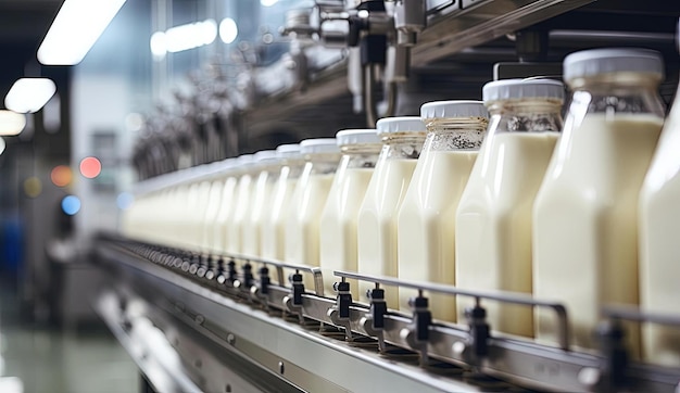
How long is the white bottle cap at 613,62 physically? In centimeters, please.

6.1cm

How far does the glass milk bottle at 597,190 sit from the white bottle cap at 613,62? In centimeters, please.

8.1cm

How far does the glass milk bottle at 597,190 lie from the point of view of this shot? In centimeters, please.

85.0cm

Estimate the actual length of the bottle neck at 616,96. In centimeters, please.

5.7cm

